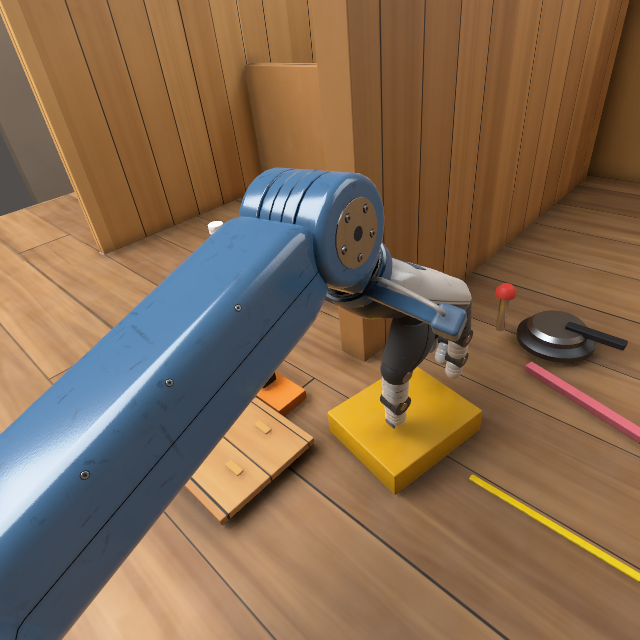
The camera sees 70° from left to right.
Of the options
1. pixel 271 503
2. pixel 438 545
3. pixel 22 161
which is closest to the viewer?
pixel 438 545

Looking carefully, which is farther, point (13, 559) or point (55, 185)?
point (55, 185)

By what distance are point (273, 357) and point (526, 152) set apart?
76.9cm

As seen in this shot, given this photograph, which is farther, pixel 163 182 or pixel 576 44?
pixel 163 182

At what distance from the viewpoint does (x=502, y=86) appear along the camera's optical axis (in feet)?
2.270

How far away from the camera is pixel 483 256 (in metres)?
0.865

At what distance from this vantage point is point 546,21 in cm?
72.2

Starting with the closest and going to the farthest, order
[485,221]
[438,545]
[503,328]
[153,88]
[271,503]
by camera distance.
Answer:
[438,545], [271,503], [503,328], [485,221], [153,88]

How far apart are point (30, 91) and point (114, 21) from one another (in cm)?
185.6

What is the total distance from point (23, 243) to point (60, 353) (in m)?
0.583

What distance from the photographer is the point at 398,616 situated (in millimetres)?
403

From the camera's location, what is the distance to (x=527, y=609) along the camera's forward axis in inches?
15.65

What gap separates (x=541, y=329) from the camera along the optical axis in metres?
0.646

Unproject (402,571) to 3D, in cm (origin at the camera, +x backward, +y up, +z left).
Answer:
(-43.3, -23.8, -7.8)

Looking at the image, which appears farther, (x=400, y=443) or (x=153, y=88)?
(x=153, y=88)

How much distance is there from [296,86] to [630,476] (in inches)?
39.69

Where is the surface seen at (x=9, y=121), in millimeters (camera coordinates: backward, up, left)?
(-2320, 1006, 1573)

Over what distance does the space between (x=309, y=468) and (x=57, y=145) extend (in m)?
0.853

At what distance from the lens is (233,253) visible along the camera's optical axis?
10.82 inches

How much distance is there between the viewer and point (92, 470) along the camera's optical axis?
0.672ft

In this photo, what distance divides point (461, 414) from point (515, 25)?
0.559 meters

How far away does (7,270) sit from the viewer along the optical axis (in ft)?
3.472

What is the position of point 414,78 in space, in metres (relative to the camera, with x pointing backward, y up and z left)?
(-0.534, 0.281, -0.110)
